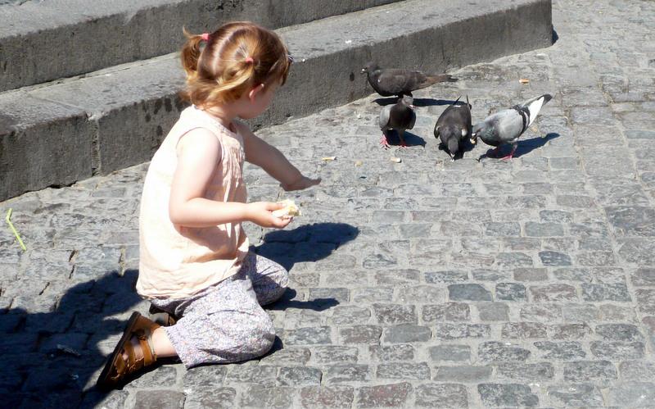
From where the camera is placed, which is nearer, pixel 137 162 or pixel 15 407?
pixel 15 407

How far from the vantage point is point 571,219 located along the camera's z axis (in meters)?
5.20

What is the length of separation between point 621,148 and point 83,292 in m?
3.67

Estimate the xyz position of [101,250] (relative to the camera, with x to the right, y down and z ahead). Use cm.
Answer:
(-122, 25, 491)

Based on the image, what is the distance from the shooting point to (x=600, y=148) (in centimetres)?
614

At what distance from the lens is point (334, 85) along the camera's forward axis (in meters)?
7.08

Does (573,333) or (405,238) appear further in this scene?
(405,238)

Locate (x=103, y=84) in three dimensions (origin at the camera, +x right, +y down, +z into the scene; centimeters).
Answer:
(-152, -81, 617)

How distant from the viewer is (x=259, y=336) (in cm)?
388

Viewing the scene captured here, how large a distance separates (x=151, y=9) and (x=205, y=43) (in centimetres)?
266

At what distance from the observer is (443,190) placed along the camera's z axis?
5.67 m

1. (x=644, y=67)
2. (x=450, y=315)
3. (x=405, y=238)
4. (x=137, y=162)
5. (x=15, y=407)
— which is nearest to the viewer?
(x=15, y=407)

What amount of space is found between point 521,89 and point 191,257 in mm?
4210

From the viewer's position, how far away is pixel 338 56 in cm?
701

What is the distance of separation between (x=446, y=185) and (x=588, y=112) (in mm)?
1698

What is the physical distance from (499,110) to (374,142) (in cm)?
115

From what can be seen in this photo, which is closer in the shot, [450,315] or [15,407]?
[15,407]

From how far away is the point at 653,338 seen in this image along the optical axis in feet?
13.2

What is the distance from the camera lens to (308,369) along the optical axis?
388 centimetres

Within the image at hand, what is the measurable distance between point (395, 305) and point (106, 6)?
134 inches

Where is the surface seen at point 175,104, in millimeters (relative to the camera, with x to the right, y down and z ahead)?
(-1022, -672, 6133)

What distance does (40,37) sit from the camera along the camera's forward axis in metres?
6.03

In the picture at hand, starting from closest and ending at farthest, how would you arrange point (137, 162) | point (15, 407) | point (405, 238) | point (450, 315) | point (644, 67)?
point (15, 407), point (450, 315), point (405, 238), point (137, 162), point (644, 67)
